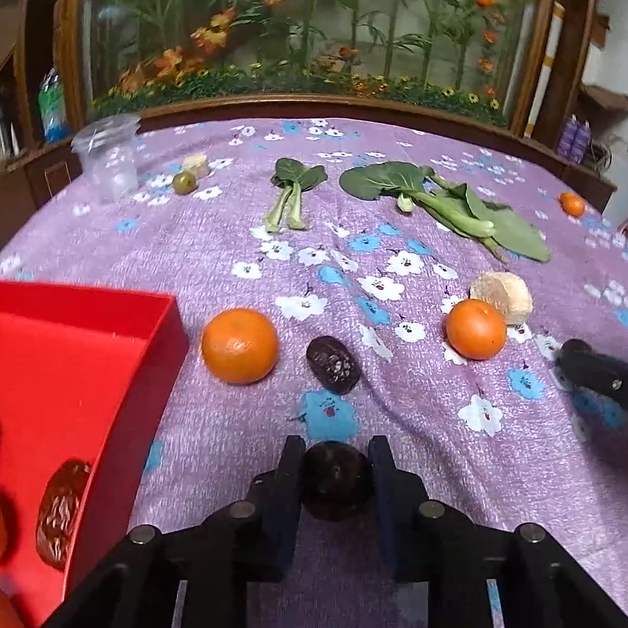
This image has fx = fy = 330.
The dark date has a width of 19 mm.
From the lens, the dark date is about 142 mm away.
Out of the small green fruit at pixel (184, 182) and the dark round fruit at pixel (338, 487), the one further from the camera is the small green fruit.
Of the red tray and the small orange, the lower depth value goes to the red tray.
The real-world distance between the small green fruit at pixel (184, 182) and the dark date at pixel (334, 363) is approximately 248 mm.
